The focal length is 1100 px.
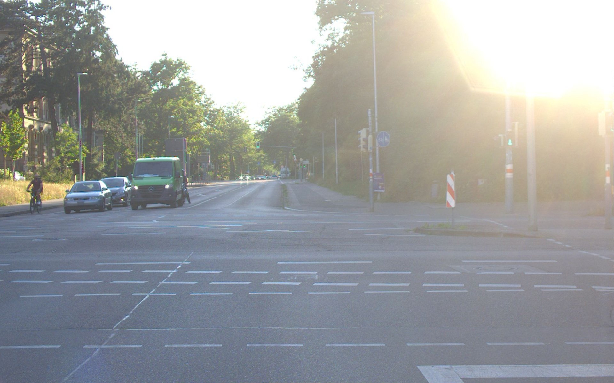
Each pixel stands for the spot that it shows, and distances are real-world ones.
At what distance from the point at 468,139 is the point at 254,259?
28628 mm

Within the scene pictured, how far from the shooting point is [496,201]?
146ft

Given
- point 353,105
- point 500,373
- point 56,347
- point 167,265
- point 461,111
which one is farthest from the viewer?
point 353,105

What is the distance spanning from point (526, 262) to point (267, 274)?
440 centimetres

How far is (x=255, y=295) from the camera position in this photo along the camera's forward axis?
13.4 meters

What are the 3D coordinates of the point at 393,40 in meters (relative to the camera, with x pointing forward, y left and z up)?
(57.30, -4.63, 7.66)

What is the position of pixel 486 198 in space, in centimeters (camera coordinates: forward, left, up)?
(4503, -747, -44)

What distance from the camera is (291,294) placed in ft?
44.2

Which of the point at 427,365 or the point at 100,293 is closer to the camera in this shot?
the point at 427,365

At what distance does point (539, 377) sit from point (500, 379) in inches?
12.8

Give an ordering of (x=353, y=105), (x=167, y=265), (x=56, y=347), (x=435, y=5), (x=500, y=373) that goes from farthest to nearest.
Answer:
(x=353, y=105)
(x=435, y=5)
(x=167, y=265)
(x=56, y=347)
(x=500, y=373)

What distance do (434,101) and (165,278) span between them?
3416 centimetres

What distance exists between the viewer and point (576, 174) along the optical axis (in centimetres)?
4398

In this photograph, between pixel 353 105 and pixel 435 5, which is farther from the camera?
pixel 353 105

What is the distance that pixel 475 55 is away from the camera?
43.6 meters

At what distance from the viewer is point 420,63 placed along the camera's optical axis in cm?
4552

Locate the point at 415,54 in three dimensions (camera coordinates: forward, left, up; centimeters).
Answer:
(5380, -543, 653)

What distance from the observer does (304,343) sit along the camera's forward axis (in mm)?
9755

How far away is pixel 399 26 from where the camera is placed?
51708mm

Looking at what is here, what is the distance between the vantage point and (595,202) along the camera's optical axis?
138 ft

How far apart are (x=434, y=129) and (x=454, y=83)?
2164 mm

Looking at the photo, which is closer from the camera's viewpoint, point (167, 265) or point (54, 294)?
point (54, 294)

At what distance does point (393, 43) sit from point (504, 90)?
10649mm
